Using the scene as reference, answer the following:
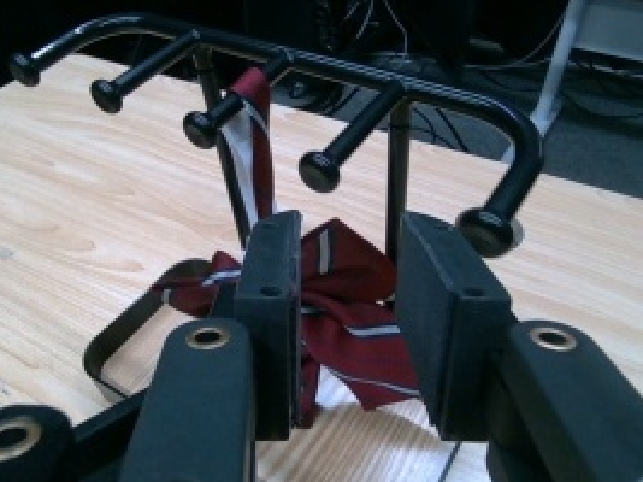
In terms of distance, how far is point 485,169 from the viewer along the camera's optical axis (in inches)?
17.34

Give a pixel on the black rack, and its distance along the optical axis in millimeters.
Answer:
(304, 63), 184 millimeters

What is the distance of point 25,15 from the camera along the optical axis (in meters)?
1.14

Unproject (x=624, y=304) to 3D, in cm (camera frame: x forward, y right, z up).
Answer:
(33.7, 19.3, -4.1)

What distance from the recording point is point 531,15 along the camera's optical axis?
1740 millimetres

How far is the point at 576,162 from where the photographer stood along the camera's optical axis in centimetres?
146.1

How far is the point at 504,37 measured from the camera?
184.8 centimetres

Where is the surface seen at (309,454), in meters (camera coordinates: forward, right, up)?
(0.264, -0.006, -0.108)

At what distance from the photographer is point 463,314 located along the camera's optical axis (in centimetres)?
7.8

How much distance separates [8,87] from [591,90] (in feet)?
5.63

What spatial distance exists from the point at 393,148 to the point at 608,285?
23.9 centimetres

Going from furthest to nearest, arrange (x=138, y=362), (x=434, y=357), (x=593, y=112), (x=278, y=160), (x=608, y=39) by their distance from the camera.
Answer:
1. (x=593, y=112)
2. (x=608, y=39)
3. (x=278, y=160)
4. (x=138, y=362)
5. (x=434, y=357)

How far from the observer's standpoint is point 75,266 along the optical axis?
376 mm

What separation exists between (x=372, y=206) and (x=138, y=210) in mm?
187

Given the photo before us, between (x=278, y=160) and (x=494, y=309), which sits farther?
(x=278, y=160)

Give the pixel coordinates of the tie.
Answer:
(345, 300)

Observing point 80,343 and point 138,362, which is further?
point 80,343

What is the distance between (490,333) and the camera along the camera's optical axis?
7.9cm

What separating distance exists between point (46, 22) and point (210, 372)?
140.1 centimetres
